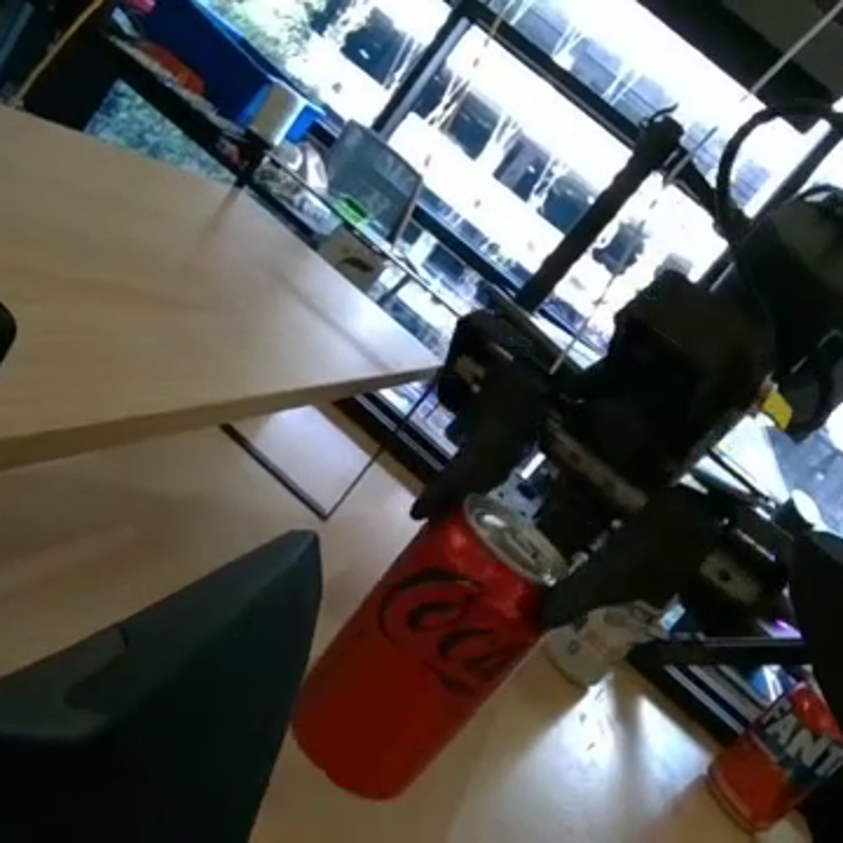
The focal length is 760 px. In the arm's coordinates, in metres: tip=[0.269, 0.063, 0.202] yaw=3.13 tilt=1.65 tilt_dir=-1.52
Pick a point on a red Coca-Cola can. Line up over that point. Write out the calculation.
Red Coca-Cola can: pixel (425, 638)
Going straight down, the gripper lands: below the picture
Gap right in the picture ~ 0.037 m
Gap up in the picture ~ 0.149 m
Picture right, in the arm's axes = (cos(yaw), sin(yaw)) = (cos(3.13), sin(3.13)) = (-1.000, 0.012)
Picture up, in the arm's axes = (-sin(yaw), cos(yaw)) = (-0.012, -1.000)
Move = gap right * picture right + gap up * picture up = 0.037 * (-1.000, 0.012) + 0.149 * (-0.012, -1.000) = (-0.039, -0.149) m
New position = tip + move = (0.269, 0.063) + (-0.039, -0.149) = (0.230, -0.086) m
Distance to move = sqrt((-0.039)**2 + (-0.149)**2) = 0.154 m
Lined up to begin with (within 0.02 m)? 0.154 >= 0.02, so no
